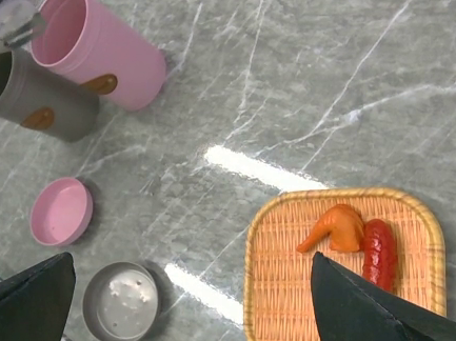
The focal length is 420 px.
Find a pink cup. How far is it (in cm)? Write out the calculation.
Position in the image: (87, 45)
Edges: (80, 85), (117, 17)
Apparent size = sqrt((117 - 80)^2 + (85 - 17)^2) = 77 px
Actual size: about 9.8 cm
Depth = focal length * actual size / apparent size = 420 * 9.8 / 77 = 53.5 cm
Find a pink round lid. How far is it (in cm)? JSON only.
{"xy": [62, 209], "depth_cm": 66.6}
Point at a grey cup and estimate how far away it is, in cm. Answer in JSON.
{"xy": [13, 88], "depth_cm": 54.6}
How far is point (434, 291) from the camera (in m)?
0.375
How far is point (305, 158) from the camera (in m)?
0.481
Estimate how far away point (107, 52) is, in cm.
51.4
